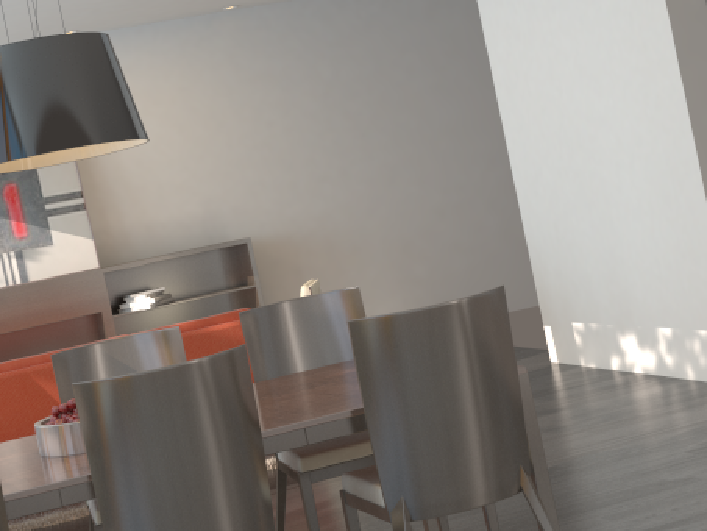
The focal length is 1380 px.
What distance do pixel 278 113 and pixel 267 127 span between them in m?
0.16

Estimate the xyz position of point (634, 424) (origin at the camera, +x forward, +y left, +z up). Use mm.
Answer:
(6564, -1311, -738)

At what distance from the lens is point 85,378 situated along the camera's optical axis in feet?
16.4

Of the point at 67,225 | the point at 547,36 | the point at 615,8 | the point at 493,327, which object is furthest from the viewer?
the point at 67,225

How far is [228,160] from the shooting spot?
39.5ft

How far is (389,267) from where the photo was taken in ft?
40.9

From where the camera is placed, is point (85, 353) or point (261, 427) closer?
point (261, 427)

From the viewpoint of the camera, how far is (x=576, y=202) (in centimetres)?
825

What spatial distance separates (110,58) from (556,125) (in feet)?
14.9

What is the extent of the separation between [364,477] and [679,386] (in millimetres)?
3584

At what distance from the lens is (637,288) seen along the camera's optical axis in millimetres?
7771

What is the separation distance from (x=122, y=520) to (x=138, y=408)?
1.03 ft

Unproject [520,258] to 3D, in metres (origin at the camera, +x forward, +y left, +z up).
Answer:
(12.82, -1.53, 0.07)

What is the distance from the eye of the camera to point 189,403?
357cm

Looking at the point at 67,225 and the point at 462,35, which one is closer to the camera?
the point at 67,225

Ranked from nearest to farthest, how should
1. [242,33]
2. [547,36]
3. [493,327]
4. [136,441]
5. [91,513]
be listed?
[136,441], [493,327], [91,513], [547,36], [242,33]

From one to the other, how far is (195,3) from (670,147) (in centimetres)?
536

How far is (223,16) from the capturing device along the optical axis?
12055 mm

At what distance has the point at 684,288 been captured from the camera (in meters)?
7.29

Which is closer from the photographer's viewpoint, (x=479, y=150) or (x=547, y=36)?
(x=547, y=36)

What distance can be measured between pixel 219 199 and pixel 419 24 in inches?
96.9

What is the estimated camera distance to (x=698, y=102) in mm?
6902

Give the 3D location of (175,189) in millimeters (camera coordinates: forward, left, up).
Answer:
(11906, 1540, 655)
